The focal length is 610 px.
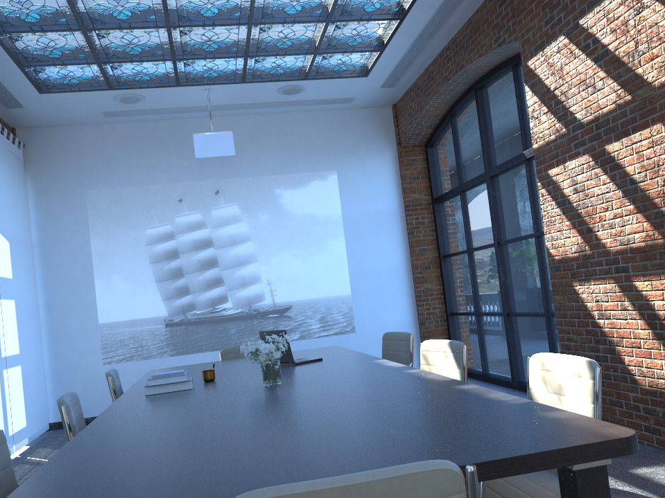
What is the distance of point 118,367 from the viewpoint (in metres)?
8.09

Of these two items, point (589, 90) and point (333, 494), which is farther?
point (589, 90)

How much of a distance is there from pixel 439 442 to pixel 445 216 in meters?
7.15

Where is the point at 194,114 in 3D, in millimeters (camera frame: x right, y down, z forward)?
(-1891, -1840, 8465)

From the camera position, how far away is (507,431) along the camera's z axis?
1904mm

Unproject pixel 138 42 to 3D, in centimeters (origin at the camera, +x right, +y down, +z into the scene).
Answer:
(-192, -204, 612)

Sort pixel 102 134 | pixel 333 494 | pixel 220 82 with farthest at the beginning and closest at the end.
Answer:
pixel 102 134 > pixel 220 82 > pixel 333 494

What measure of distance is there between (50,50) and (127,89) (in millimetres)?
1263

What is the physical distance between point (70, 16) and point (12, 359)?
12.2ft

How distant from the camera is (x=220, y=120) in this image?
8.68 m

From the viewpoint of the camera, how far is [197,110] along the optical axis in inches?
326

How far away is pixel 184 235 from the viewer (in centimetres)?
842

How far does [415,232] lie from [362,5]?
3.77 m

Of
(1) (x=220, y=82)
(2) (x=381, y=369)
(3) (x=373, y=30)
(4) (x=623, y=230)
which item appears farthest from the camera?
(1) (x=220, y=82)

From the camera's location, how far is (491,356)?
7.75m

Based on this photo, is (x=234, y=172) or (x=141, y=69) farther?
(x=234, y=172)

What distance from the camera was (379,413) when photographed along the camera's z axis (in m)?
2.40

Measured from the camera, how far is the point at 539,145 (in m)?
5.33

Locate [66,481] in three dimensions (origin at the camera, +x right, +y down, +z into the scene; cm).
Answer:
(-83, 73, 189)

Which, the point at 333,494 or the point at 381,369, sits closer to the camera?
the point at 333,494

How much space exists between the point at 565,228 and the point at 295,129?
4.78 meters

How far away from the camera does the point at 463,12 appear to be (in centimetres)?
633

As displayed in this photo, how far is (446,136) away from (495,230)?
1893 mm
